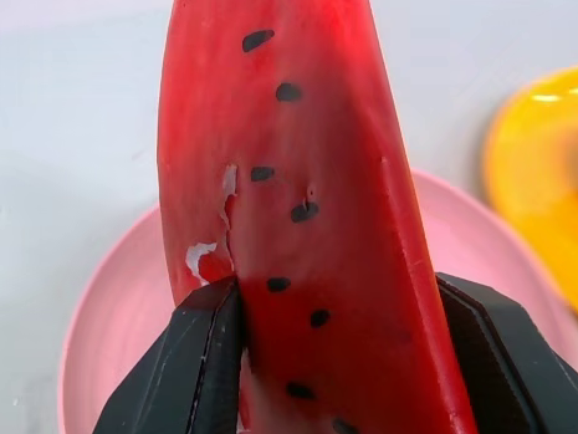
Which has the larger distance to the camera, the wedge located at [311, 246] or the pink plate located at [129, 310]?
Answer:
The pink plate
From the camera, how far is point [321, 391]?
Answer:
Approx. 7.9 cm
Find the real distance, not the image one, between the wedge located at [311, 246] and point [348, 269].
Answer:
Approx. 0.9 cm
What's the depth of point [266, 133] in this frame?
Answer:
Approx. 8.7 cm
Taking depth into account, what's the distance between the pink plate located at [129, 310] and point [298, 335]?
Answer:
Approx. 15.2 cm
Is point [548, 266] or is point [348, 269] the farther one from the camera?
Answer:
Point [548, 266]
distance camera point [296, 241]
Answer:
Approx. 8.1 cm
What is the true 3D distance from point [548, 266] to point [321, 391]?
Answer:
Approx. 18.1 cm
